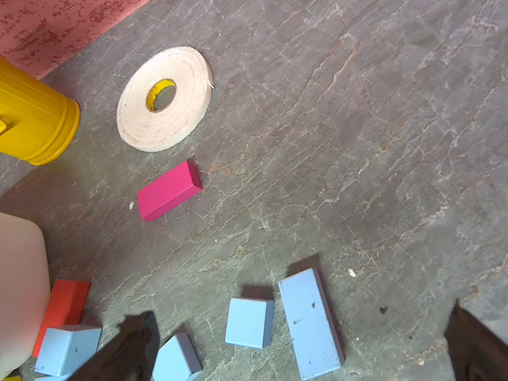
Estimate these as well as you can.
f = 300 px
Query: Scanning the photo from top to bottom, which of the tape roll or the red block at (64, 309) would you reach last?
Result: the red block
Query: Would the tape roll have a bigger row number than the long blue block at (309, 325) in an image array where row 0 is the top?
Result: no
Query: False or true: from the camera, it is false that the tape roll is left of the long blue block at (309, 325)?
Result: false
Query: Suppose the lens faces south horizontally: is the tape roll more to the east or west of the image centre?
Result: east
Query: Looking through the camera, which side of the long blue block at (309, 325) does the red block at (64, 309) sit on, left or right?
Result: left
